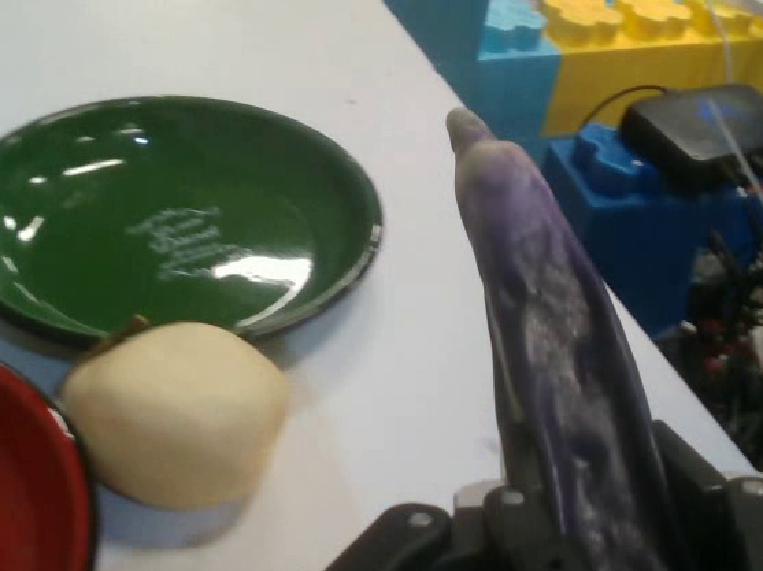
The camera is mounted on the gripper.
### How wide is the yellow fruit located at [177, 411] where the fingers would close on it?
8.9 centimeters

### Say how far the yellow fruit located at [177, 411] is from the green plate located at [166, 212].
20.8 centimeters

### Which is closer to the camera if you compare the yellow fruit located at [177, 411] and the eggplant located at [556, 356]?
the eggplant

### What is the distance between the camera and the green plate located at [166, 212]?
48.8 centimeters

